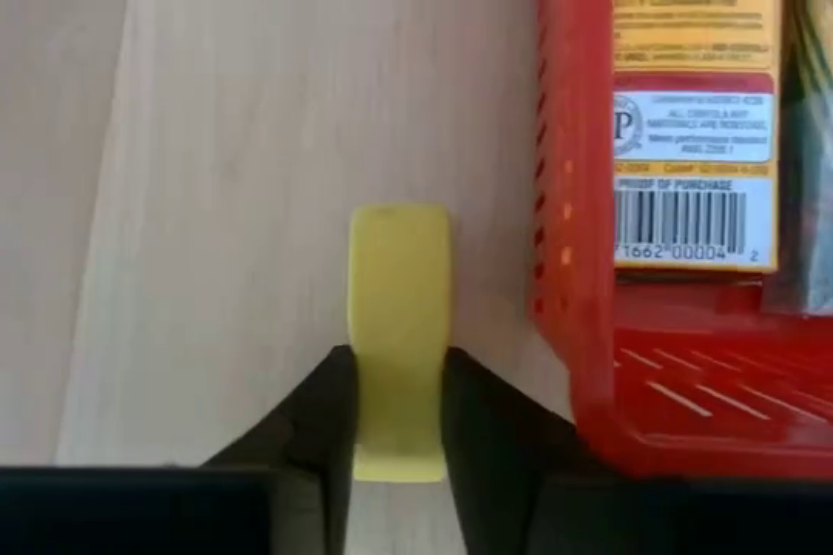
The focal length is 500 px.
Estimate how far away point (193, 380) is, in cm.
11.2
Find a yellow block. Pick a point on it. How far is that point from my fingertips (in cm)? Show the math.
Where the fingertips would meet: at (393, 370), depth ≈ 11.0 cm
Yellow block: at (398, 233), depth ≈ 10.3 cm
Forward = object depth - fingertip depth = 10.3 - 11.0 = -0.7 cm
Right of the fingertips ≈ 0.1 cm
Down from the fingertips ≈ -2.9 cm
Distance = √(forward² + right² + down²) = √((-0.7)² + 0.1² + (-2.9)²) = 3.0 cm
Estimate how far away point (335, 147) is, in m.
0.114
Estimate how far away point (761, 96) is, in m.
0.086
